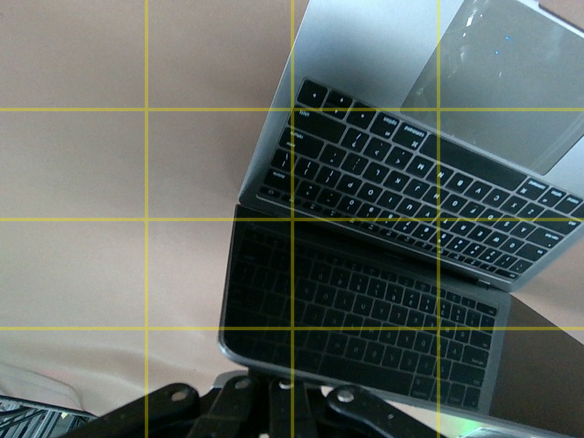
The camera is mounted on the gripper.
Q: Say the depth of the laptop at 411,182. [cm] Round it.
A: About 28 centimetres.
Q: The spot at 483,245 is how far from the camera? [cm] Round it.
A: About 33 centimetres.
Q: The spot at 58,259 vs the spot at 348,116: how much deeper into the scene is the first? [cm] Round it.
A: About 10 centimetres.
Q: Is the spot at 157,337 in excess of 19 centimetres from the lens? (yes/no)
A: Yes.
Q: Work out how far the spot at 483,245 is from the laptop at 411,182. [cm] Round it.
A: About 11 centimetres.
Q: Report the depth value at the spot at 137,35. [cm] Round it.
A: About 23 centimetres.
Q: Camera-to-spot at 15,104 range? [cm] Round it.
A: About 26 centimetres.
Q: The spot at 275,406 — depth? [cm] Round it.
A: About 10 centimetres.
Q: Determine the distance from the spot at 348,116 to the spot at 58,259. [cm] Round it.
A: About 32 centimetres.
